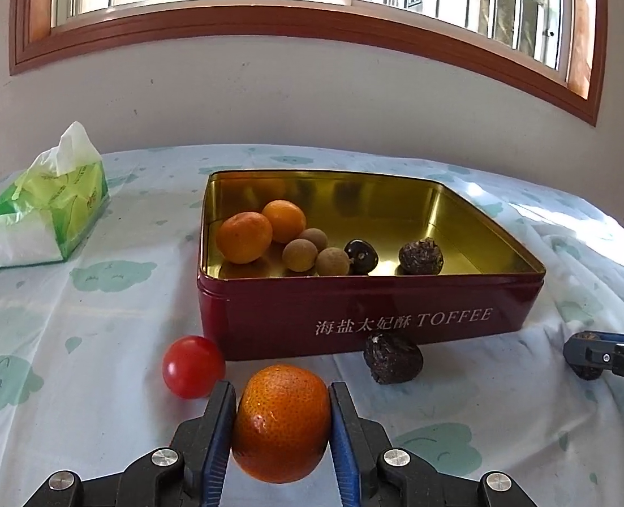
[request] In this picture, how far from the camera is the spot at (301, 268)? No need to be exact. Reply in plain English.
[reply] Looks like 249 millimetres.
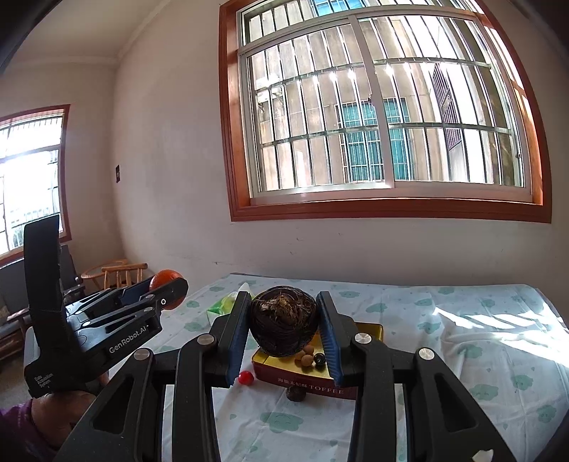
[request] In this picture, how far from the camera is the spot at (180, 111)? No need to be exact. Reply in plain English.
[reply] Looks like 1172 millimetres.
